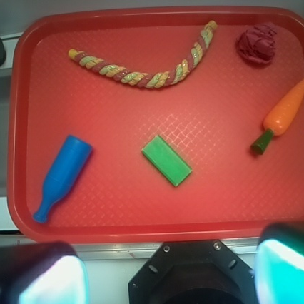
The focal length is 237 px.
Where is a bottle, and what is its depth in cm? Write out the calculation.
Location: (63, 177)
Edge pixels: (37, 221), (81, 140)
Size in the image = sqrt((81 - 37)**2 + (221 - 140)**2) = 92 px
Actual size ~ 11.2 cm
Distance = focal length * actual size / size in the image = 237 * 11.2 / 92 = 28.9 cm
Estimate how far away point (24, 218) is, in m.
0.28
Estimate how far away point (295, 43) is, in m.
0.31
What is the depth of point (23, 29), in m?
0.30
